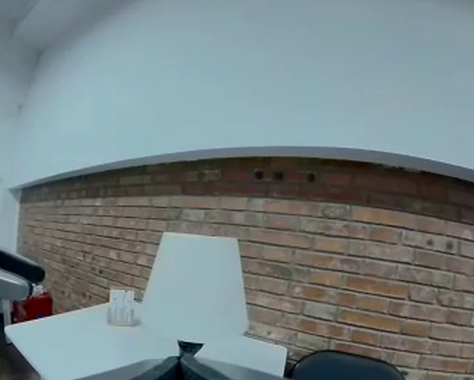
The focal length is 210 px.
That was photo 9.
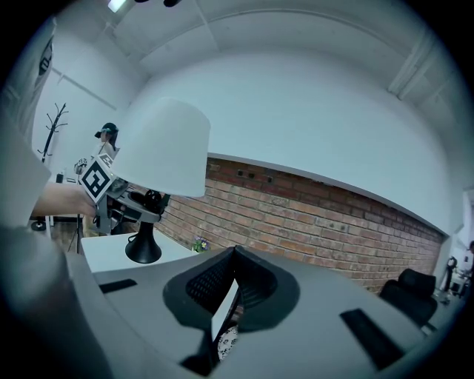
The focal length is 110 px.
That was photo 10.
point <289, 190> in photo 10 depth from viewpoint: 63.2 cm
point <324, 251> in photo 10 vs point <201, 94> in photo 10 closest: point <324, 251> in photo 10
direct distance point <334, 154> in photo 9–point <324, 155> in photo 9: 3.2 cm
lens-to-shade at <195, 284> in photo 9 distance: 31.2 cm
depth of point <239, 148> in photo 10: 59.8 cm
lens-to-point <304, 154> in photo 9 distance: 74.2 cm
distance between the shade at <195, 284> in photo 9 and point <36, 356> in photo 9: 48.4 cm
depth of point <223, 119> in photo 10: 65.0 cm
